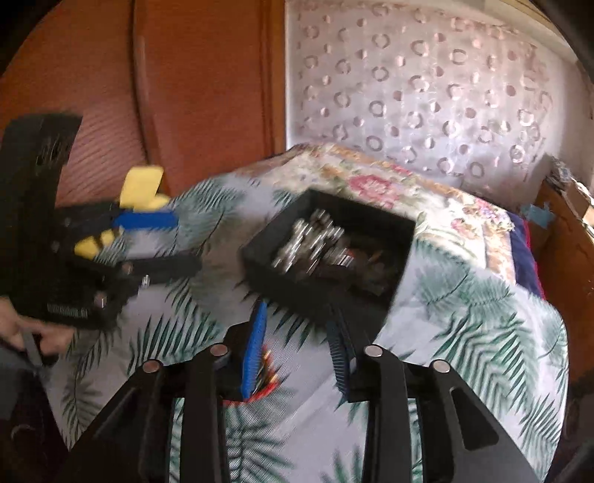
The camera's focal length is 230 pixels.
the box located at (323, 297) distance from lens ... 157mm
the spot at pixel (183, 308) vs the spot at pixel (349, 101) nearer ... the spot at pixel (183, 308)
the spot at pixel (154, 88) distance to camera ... 559mm
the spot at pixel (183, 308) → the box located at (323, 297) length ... 144mm
